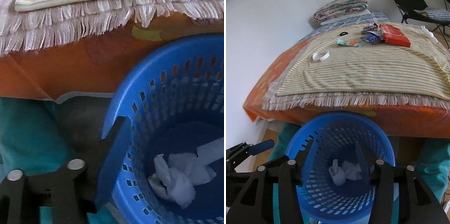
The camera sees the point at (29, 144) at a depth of 31.3 centimetres.
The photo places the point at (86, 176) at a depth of 8.4 centimetres.
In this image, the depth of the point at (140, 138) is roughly 31.6 centimetres.
